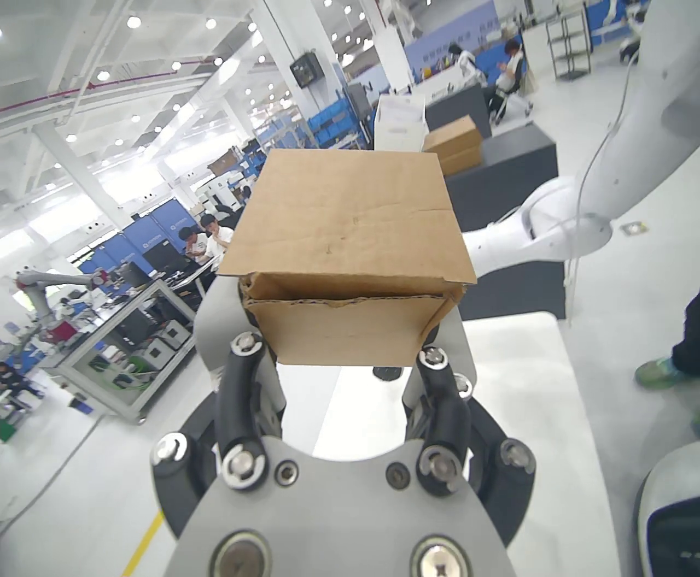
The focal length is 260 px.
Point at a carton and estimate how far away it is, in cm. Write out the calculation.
Location: (344, 263)
Edges: (225, 255), (470, 260)
Size in pixels = √((470 - 225)² + (260 - 255)²) = 245 px
Physical size ≈ 8.3 cm
Distance = focal length × physical size / size in pixels = 260 × 8.3 / 245 = 8.8 cm
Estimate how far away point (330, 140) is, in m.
7.21
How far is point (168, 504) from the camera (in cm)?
6.0
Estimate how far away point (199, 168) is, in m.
6.95
